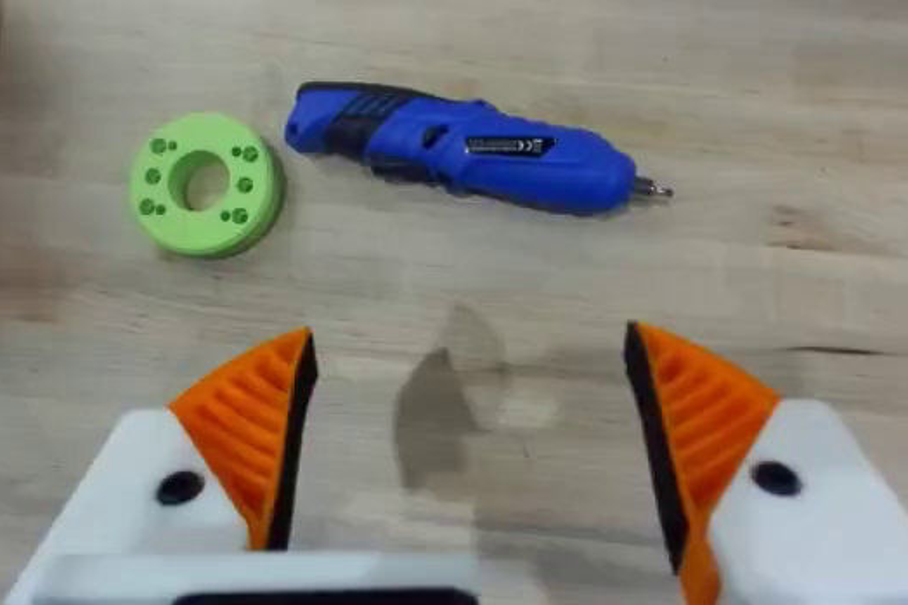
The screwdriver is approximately 0.051 m in width.
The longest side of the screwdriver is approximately 0.218 m.
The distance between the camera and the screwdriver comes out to 0.354 m.
